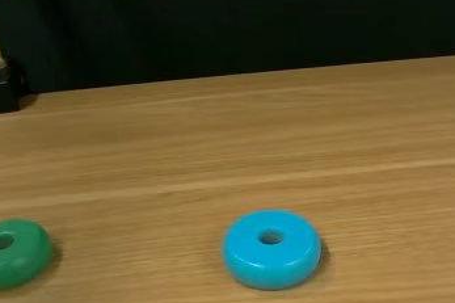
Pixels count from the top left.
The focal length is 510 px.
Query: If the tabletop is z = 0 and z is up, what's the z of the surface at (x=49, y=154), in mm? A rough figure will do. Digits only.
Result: 0
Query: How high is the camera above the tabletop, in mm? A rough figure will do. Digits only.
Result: 227
